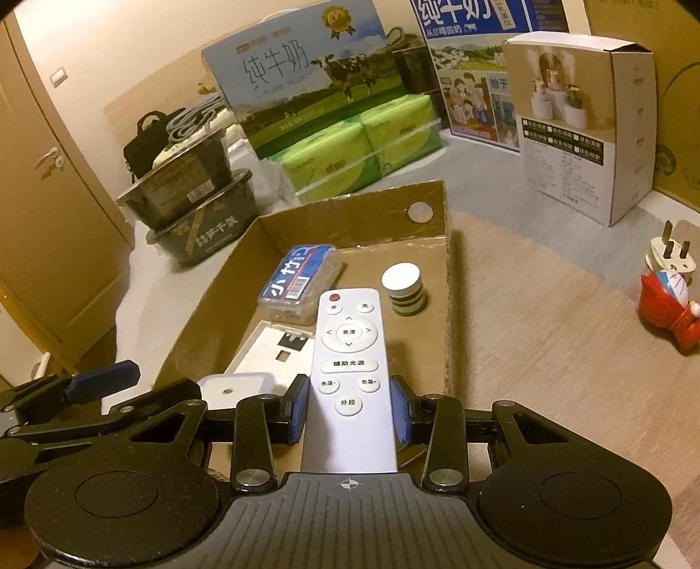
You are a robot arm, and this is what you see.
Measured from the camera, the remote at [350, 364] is 14.2cm away.
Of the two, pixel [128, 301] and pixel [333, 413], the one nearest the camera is pixel [333, 413].
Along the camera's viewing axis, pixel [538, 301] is 23.4cm out.
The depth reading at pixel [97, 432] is 9.0cm.
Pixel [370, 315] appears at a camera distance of 17.1cm.
